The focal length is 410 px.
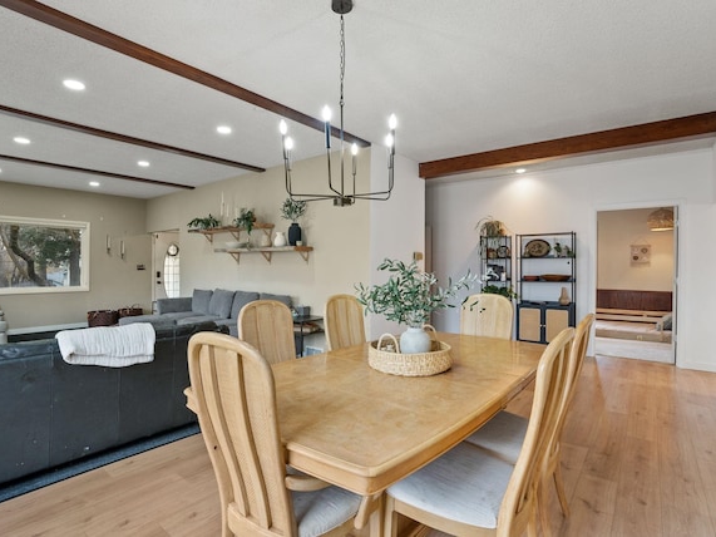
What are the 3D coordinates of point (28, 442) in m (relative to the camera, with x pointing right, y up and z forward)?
(-1.83, -0.96, 2.23)

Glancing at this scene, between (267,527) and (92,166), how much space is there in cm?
606

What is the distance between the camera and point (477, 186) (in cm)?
641

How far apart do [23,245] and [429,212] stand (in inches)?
277

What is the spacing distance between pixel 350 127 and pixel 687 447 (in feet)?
12.2

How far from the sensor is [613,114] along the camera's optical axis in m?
3.79

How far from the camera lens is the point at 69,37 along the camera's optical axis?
2.46 metres

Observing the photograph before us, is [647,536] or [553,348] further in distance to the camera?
[647,536]

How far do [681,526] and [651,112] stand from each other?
10.9ft

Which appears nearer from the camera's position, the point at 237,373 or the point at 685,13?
the point at 237,373

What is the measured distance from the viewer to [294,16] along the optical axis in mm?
2295

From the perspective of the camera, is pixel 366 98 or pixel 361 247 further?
pixel 361 247

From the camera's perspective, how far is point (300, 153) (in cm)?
518

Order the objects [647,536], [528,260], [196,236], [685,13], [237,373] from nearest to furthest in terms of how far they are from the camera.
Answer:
[237,373] < [647,536] < [685,13] < [528,260] < [196,236]

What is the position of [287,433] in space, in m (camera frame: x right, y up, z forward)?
(-0.22, -0.51, 1.26)

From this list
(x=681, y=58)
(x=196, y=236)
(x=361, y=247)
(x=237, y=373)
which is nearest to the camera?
(x=237, y=373)

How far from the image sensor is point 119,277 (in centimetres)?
808

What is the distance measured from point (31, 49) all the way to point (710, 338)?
7.01 metres

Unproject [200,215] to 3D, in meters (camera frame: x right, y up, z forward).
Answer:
(-2.78, 0.94, 7.15)

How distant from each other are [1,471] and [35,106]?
2.99 metres

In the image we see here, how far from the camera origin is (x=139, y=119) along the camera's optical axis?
3.89 m

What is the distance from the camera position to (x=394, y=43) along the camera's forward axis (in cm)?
257

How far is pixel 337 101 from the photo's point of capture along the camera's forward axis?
3.46 meters
